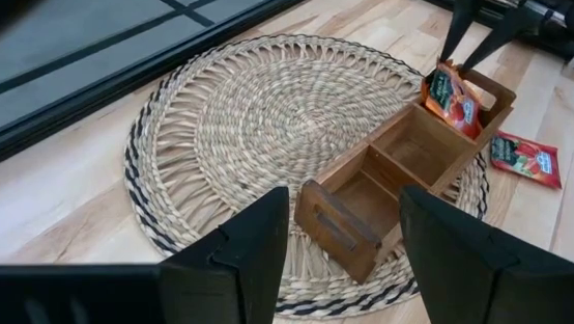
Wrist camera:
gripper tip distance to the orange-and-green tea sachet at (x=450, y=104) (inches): 10.4
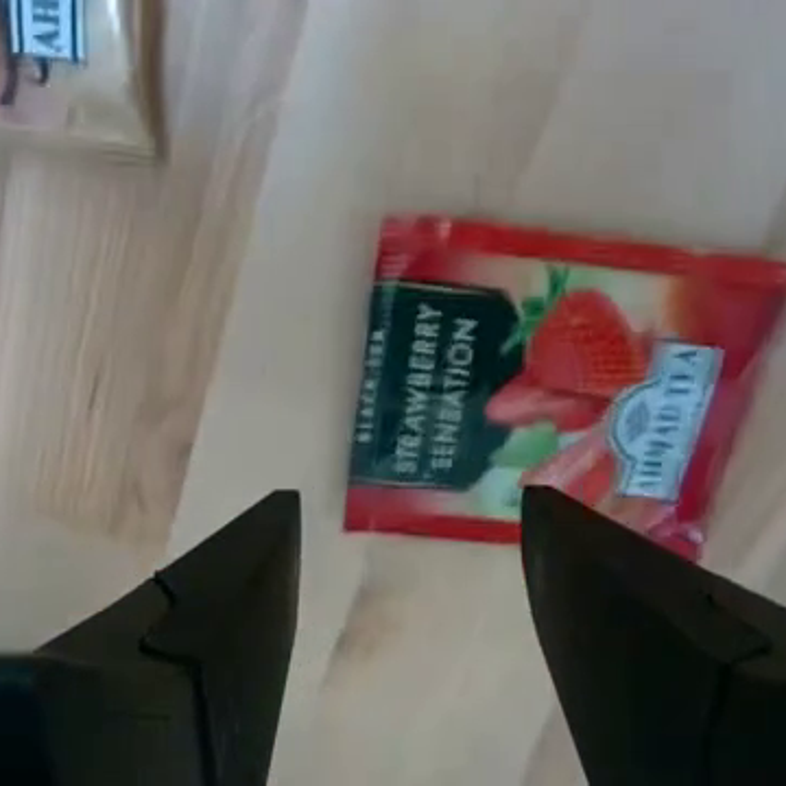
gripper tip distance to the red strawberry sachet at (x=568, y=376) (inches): 1.9
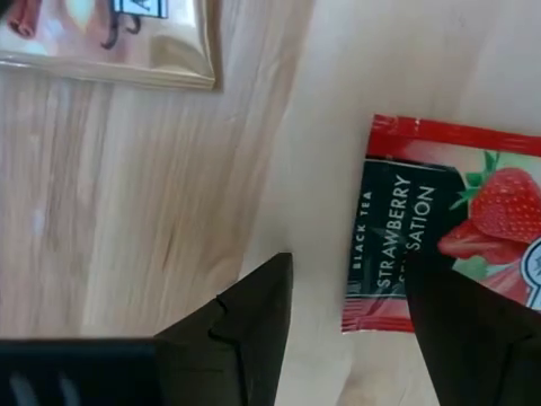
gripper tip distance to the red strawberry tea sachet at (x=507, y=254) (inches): 1.8
